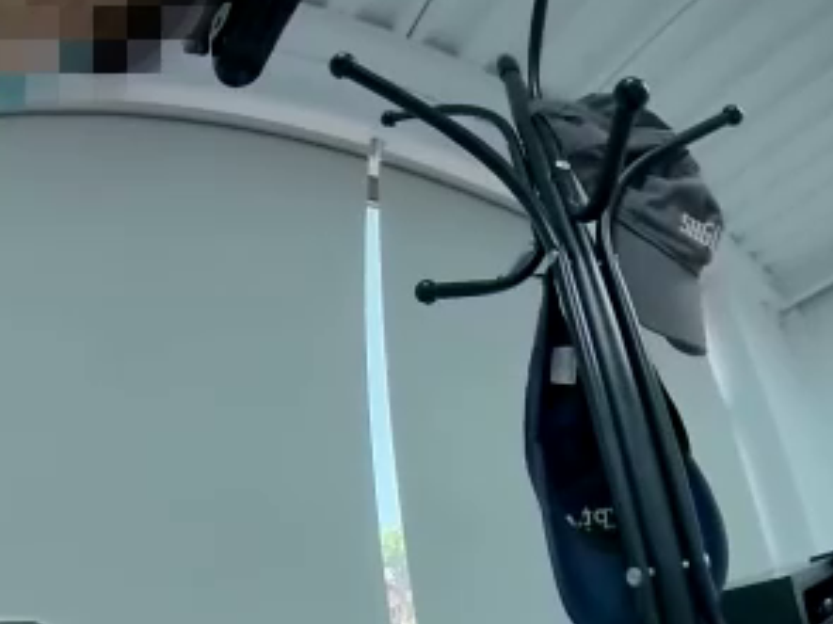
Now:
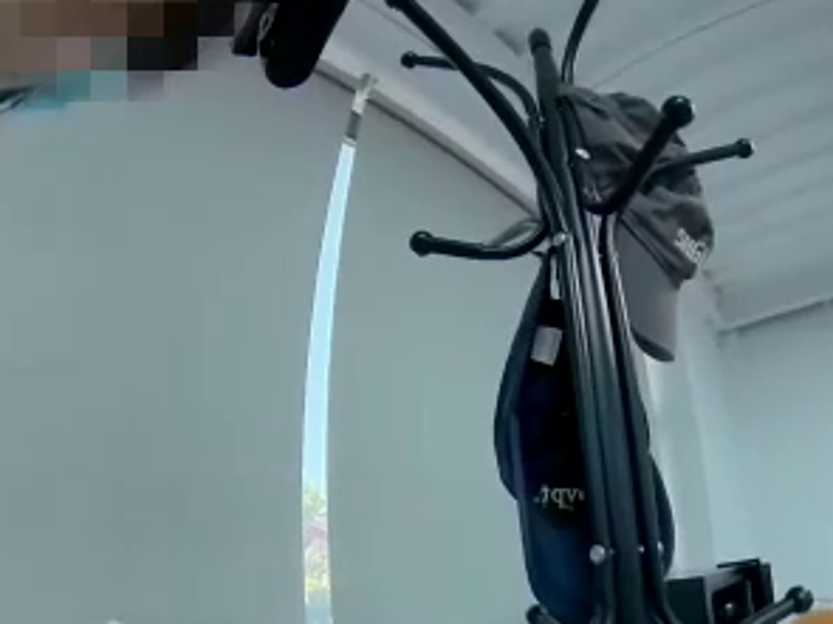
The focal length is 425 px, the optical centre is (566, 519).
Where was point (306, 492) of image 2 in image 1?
[385, 541]
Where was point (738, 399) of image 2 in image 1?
[811, 378]
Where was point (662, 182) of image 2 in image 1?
[654, 171]
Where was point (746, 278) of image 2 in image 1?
[796, 250]
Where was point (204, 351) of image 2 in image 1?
[271, 425]
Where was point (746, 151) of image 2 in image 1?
[736, 117]
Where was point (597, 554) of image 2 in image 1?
[633, 577]
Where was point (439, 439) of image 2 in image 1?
[507, 471]
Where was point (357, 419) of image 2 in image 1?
[424, 465]
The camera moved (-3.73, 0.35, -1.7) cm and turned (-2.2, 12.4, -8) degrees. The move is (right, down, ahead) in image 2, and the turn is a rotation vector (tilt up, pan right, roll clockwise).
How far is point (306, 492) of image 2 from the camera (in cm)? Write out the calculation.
In image 1: (385, 541)
Lens distortion: too large to triangulate
Depth by eye ≈ 74.5 cm
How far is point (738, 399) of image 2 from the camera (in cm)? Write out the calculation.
In image 1: (811, 378)
Lens distortion: too large to triangulate
Depth by eye ≈ 265.2 cm
